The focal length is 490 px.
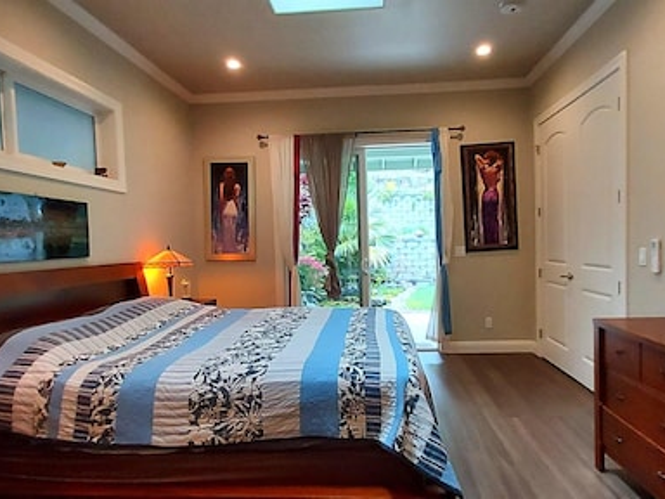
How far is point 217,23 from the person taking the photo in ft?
11.3

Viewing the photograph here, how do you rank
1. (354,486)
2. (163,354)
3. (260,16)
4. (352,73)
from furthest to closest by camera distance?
(352,73), (260,16), (163,354), (354,486)

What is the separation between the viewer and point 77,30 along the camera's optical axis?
3.27 m

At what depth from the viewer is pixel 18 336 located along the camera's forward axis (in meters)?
2.22

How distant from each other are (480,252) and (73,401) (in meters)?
3.93

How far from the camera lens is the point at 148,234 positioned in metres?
4.08

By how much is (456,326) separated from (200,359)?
3345mm

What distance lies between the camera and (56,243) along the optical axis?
2.92m

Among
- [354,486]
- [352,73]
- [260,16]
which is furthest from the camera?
[352,73]

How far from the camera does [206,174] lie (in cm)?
514

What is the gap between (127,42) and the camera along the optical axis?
3745 millimetres

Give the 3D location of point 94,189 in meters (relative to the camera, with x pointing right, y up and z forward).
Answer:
(-1.60, 0.40, 3.36)

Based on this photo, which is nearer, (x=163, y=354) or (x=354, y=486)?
(x=354, y=486)

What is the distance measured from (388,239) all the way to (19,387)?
3.70 m

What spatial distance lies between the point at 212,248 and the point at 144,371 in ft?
10.5

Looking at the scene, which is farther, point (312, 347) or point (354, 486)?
point (312, 347)

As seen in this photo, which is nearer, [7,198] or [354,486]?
[354,486]

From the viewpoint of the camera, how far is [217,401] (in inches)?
75.1

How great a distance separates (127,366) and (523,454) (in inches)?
80.0

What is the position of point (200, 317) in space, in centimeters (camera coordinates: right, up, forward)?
(-88, -46, 330)

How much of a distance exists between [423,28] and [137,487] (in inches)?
131

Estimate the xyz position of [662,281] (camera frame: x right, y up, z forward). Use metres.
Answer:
(1.82, -0.18, 2.70)

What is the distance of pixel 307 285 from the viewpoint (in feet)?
16.9
